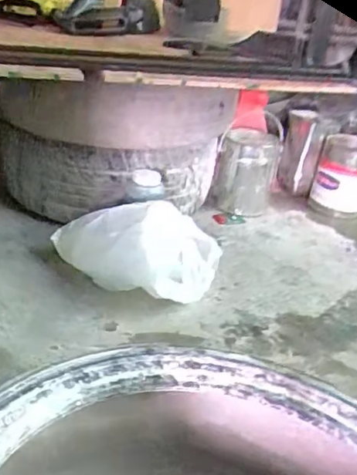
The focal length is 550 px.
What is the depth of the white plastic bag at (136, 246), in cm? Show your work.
Opposite edges: (52, 234), (219, 264)
True size ≈ 35.7 cm
Size in pixels = √((219 − 52)² + (264 − 234)²) = 170 px
Depth = focal length × true size / size in pixels = 550 × 35.7 / 170 = 115.5 cm
